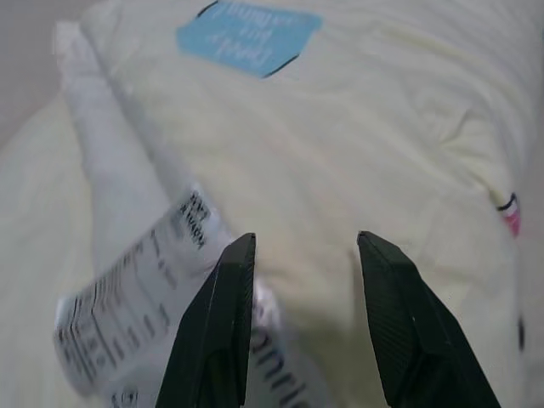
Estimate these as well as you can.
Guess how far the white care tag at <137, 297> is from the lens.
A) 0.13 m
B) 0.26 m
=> A)
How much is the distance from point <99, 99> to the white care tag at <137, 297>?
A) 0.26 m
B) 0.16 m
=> B)
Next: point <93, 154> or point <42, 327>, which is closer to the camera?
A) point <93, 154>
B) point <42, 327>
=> B)
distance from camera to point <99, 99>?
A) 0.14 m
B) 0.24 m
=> B)
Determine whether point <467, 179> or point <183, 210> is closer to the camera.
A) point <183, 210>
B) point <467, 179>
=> A)
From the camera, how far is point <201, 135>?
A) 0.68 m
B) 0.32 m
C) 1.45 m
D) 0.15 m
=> D)
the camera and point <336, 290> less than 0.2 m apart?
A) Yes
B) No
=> A)
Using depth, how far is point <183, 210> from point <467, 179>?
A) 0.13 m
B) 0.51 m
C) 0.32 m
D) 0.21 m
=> A)
